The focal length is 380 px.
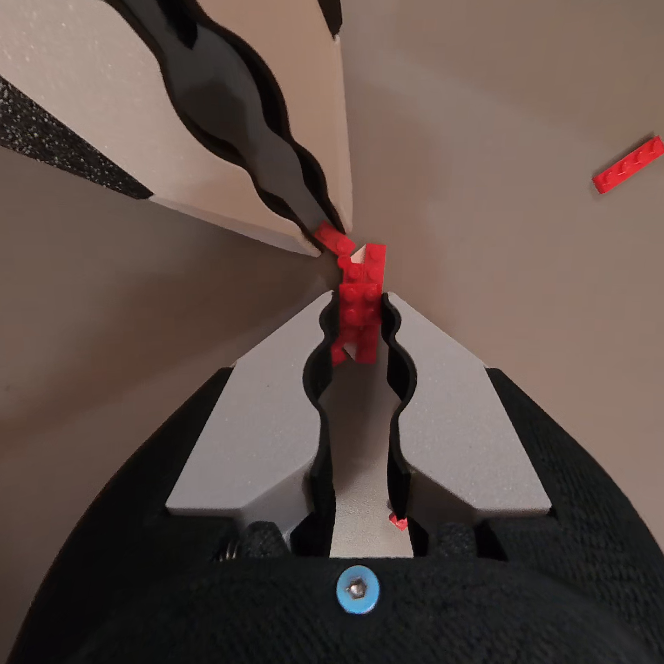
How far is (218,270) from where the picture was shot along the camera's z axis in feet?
0.50

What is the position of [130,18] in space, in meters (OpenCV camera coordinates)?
(-0.040, -0.063, 0.079)

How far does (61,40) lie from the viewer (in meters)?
0.08

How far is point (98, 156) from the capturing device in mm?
91

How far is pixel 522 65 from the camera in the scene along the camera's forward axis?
14.6 cm

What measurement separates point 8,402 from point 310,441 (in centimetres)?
14.5

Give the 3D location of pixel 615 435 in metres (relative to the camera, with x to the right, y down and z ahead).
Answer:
(0.134, 0.048, 0.166)

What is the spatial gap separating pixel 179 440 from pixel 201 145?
0.07m

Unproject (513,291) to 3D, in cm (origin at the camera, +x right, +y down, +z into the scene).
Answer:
(8.0, -1.8, 15.7)

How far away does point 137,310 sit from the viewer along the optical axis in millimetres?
155

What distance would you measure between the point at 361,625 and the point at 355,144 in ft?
0.49

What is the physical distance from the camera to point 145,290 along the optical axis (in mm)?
154

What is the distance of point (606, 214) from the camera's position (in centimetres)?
15.4

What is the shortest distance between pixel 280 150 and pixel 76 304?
0.10 m

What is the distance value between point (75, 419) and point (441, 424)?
0.15m

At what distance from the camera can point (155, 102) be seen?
0.09 metres

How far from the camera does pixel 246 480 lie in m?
0.07

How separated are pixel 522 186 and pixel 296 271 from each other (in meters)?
0.10
